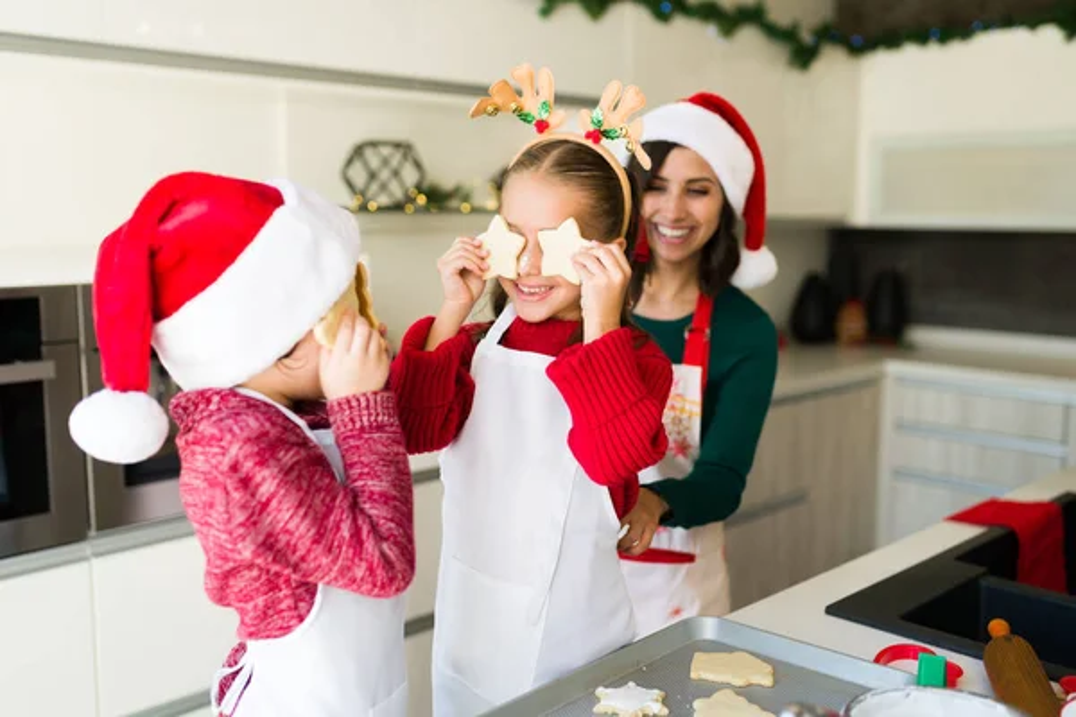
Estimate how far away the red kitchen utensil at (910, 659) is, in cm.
109.2
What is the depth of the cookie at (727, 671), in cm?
101.1
